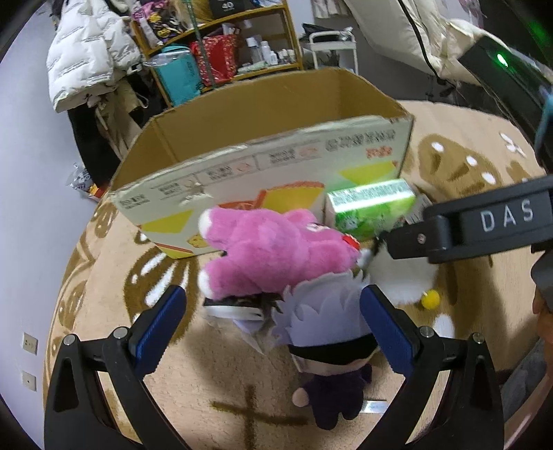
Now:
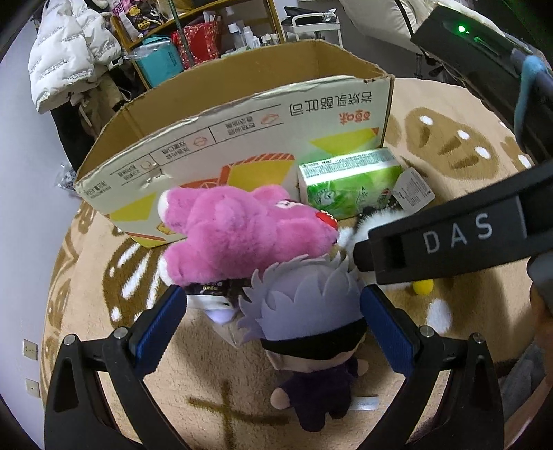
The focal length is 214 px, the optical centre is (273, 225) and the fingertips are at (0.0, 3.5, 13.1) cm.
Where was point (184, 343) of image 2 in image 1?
[210, 350]
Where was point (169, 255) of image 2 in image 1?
[211, 269]
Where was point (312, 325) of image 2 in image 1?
[333, 334]
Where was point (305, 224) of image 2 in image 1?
[333, 245]
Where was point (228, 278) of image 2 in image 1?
[263, 292]
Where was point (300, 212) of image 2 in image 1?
[329, 235]
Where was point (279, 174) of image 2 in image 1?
[308, 199]
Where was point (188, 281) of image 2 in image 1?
[226, 293]
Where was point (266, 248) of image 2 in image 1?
[298, 265]
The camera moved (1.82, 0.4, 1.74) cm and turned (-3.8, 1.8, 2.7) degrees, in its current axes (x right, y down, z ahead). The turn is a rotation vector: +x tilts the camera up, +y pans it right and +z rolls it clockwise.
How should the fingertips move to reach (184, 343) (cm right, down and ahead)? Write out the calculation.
Match in image 1: (210, 350)
Lens distortion: too large to triangulate
Estimated depth ≈ 14.4 cm
Right of the camera ≈ -7.3 cm
Down from the camera ≈ 9.5 cm
From the fingertips = (right, down, depth) - fingertips = (-7.3, 9.5, 14.4) - (0.0, 3.5, 13.1) = (-7.3, 6.0, 1.3) cm
Between the fingers? no
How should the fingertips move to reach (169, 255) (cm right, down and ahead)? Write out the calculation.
Match in image 1: (211, 269)
Lens distortion: too large to triangulate
Estimated depth ≈ 11.4 cm
Right of the camera ≈ -6.1 cm
Down from the camera ≈ 1.7 cm
From the fingertips = (right, down, depth) - fingertips = (-6.1, 1.7, 11.4) - (0.0, 3.5, 13.1) = (-6.1, -1.8, -1.7) cm
Between the fingers? no
